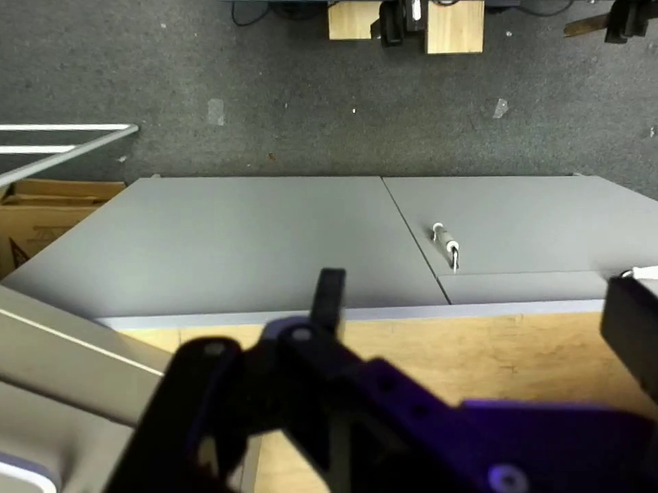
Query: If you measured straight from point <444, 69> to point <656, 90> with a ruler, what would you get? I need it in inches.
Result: 24.3 inches
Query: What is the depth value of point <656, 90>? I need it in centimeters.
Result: 135.0 centimeters
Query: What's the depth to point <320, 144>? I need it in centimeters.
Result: 137.5 centimeters
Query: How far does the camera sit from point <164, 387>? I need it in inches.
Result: 4.2 inches
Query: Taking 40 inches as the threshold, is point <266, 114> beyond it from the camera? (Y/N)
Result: Y
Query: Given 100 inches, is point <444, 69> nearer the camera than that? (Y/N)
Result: Y
